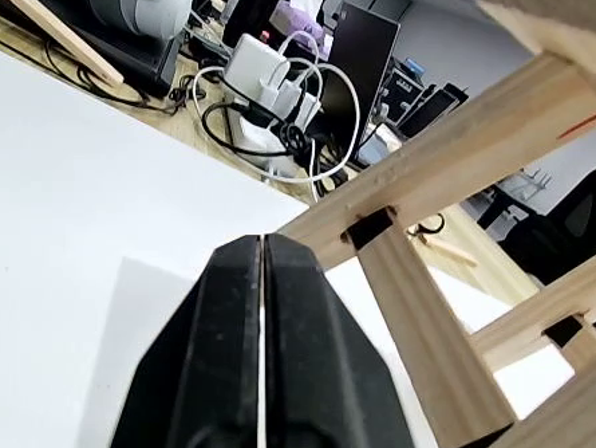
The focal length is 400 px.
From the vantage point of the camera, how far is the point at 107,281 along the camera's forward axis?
21.4 centimetres

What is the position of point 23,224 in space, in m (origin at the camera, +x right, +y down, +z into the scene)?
(-0.149, 0.000, 0.208)

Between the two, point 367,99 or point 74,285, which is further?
point 367,99

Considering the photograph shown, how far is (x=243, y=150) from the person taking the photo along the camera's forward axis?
463mm

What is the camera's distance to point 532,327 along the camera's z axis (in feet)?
0.839

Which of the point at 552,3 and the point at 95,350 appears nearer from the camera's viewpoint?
the point at 552,3

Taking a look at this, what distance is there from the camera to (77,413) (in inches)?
6.11

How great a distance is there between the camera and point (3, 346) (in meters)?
0.157

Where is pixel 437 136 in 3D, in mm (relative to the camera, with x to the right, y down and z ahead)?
(48, -31, 147)

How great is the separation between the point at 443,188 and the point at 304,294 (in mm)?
100

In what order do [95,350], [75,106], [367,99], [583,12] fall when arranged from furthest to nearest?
[367,99], [75,106], [95,350], [583,12]

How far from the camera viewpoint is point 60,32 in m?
0.386

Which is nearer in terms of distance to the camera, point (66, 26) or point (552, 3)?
point (552, 3)

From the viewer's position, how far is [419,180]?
0.149 meters

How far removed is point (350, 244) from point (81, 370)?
0.129 meters

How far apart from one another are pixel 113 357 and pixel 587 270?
0.263m

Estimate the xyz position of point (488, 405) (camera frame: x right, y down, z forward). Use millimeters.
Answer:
(51, 49, 114)

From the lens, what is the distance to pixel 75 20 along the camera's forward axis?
43.0cm

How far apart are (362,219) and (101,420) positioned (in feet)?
0.441

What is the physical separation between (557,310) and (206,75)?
22.23 inches

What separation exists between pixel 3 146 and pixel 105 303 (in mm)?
130

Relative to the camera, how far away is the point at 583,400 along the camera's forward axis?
93mm

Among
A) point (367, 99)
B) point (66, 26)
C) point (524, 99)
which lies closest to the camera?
point (524, 99)
